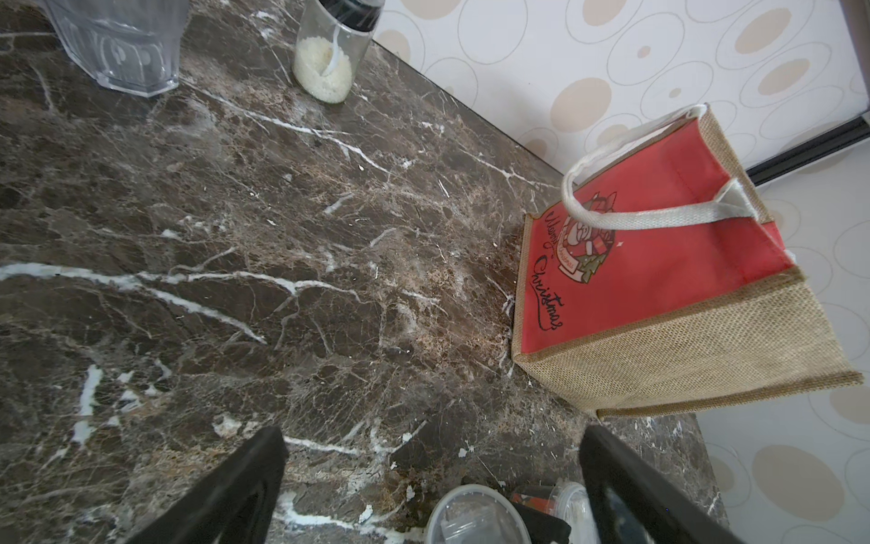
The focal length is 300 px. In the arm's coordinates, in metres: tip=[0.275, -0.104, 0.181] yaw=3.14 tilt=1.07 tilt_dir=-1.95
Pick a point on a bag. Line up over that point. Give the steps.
Bag: at (672, 316)
Where the gripper would land: (299, 443)
Error right in the picture ≈ 0.244 m
Error up in the picture ≈ 0.087 m
Picture right, in the arm's axes = (cos(yaw), sin(yaw)) = (cos(3.14), sin(3.14)) = (-1.000, 0.002)
Picture up, in the arm's axes = (-sin(yaw), cos(yaw)) = (-0.002, -1.000)
Move = error right × picture right + error up × picture up = 0.244 × (-1.000, 0.002) + 0.087 × (-0.002, -1.000) = (-0.244, -0.087) m
Goal = tip + move = (0.275, -0.104) + (-0.244, -0.087) = (0.031, -0.191) m
Distance to move = √((-0.244)² + (-0.087)²) = 0.259 m
Lined up before moving (within 0.02 m)? 0.259 ≥ 0.02, so no
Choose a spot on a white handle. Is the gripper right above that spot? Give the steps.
White handle: at (729, 205)
Where the gripper would land: (299, 443)
Error right in the picture ≈ 0.233 m
Error up in the picture ≈ 0.150 m
Picture right, in the arm's axes = (cos(yaw), sin(yaw)) = (cos(3.14), sin(3.14)) = (-1.000, 0.002)
Picture up, in the arm's axes = (-sin(yaw), cos(yaw)) = (-0.002, -1.000)
Move = error right × picture right + error up × picture up = 0.233 × (-1.000, 0.002) + 0.150 × (-0.002, -1.000) = (-0.233, -0.150) m
Goal = tip + move = (0.275, -0.104) + (-0.233, -0.150) = (0.042, -0.254) m
Distance to move = √((-0.233)² + (-0.150)²) = 0.277 m
Lined up (within 0.02 m)? 0.277 ≥ 0.02, so no
